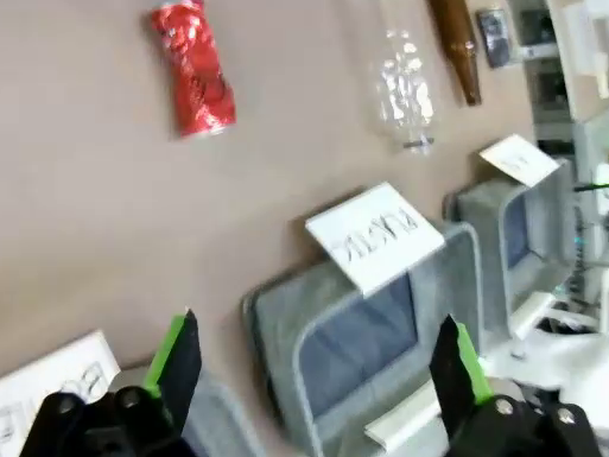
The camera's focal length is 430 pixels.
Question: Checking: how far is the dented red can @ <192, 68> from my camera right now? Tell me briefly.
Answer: 350 millimeters, roughly.

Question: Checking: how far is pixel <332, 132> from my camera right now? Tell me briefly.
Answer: 495 millimeters, roughly.

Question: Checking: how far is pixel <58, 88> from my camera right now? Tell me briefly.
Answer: 322 millimeters, roughly.

